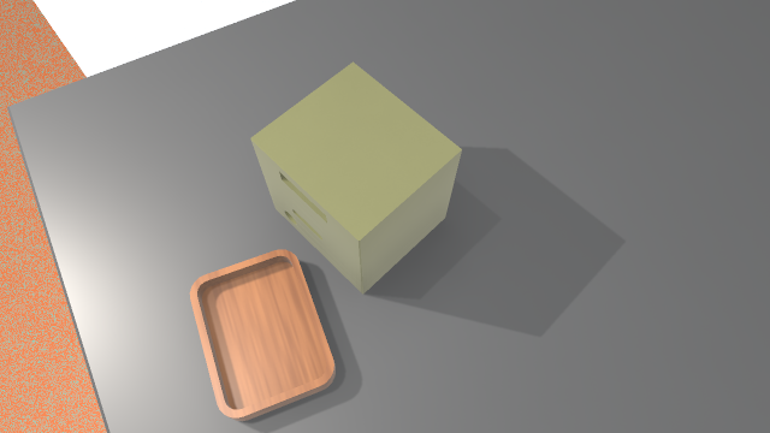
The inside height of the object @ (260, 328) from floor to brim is 0.3 in.
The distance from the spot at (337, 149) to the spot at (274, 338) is 3.8 in.
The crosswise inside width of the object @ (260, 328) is 1.9 in.
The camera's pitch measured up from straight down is 26°.
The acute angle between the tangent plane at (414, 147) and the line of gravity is 90°.
